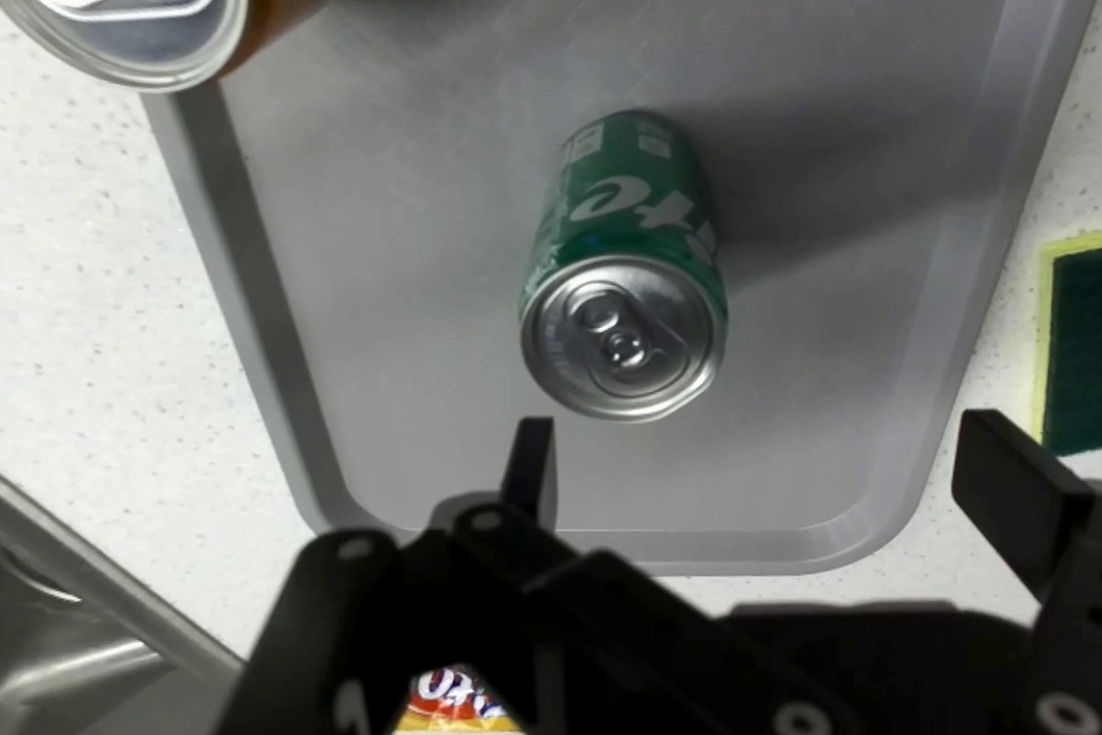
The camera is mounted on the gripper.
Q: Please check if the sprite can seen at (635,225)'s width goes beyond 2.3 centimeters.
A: Yep.
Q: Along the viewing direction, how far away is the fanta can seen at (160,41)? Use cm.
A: 15.2
